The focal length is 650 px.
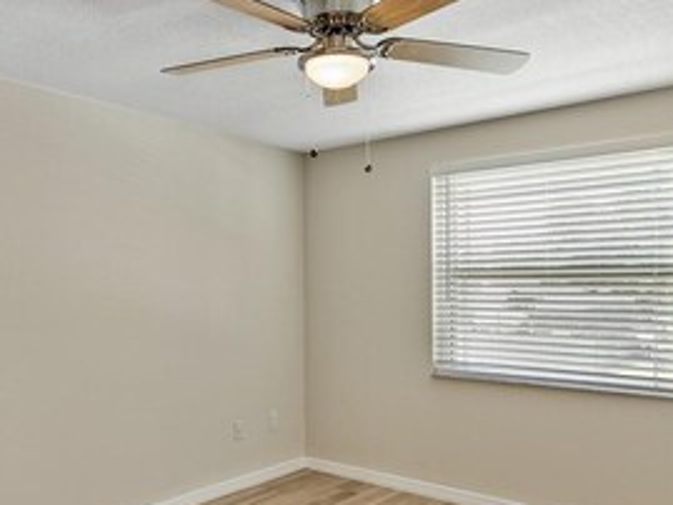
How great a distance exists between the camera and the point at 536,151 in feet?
12.5

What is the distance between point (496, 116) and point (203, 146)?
170 centimetres

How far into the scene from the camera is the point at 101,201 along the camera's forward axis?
11.0 ft

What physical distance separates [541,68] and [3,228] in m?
2.54

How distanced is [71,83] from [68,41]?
56 cm

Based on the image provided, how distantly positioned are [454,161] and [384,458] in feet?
6.43

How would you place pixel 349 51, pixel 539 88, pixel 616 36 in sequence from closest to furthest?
1. pixel 349 51
2. pixel 616 36
3. pixel 539 88

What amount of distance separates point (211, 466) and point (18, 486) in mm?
1277

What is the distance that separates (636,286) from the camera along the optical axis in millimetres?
3490

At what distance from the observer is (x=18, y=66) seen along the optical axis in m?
2.79

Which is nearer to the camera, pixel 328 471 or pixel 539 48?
pixel 539 48

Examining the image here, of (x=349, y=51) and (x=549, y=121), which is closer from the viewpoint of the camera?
(x=349, y=51)

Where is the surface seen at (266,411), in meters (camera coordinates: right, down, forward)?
(-0.50, 1.10, 4.32)

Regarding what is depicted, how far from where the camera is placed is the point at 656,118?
11.4 feet

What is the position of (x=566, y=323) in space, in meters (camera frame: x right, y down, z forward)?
(1.22, 0.41, 3.69)

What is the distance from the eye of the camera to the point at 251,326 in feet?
13.9

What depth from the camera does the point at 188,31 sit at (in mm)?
2471

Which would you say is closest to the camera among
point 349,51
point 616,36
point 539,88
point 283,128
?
point 349,51

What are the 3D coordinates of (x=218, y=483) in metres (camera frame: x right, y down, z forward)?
(-0.76, 1.47, 3.90)

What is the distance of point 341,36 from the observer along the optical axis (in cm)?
215

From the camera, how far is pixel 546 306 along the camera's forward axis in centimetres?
377

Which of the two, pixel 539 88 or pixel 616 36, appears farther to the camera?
pixel 539 88

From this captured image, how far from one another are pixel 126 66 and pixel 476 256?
2.27 metres
